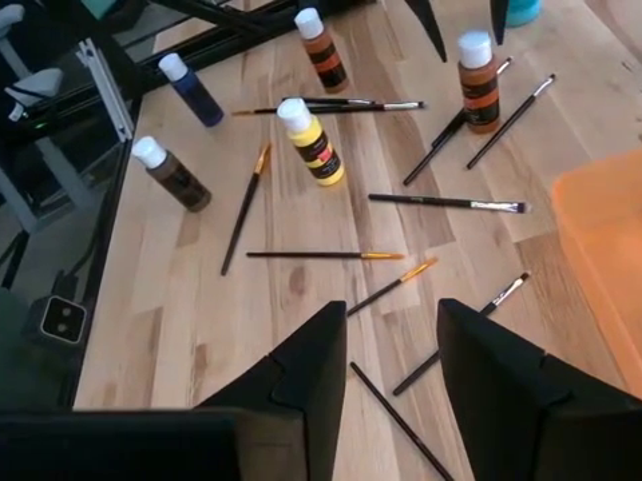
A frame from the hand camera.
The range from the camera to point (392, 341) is 35.0 centimetres.
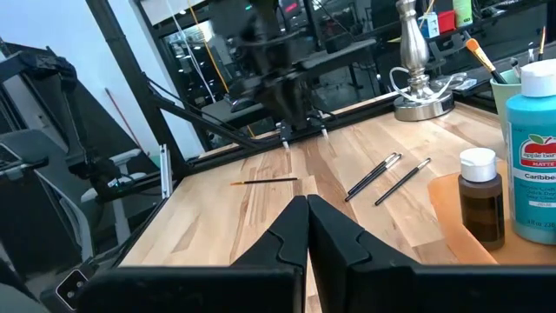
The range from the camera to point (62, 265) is 227.9 centimetres.
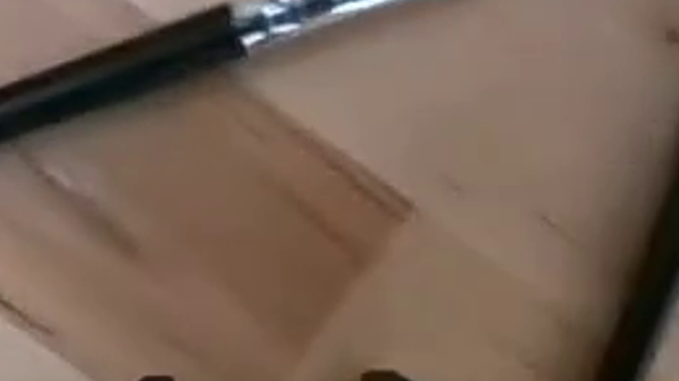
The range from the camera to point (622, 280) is 11.2 centimetres.
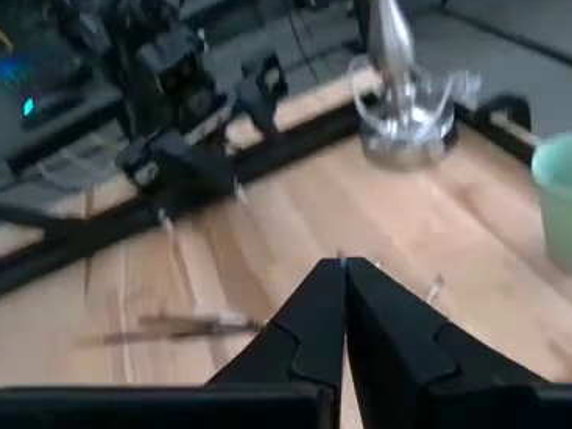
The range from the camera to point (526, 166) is 57.7 centimetres.
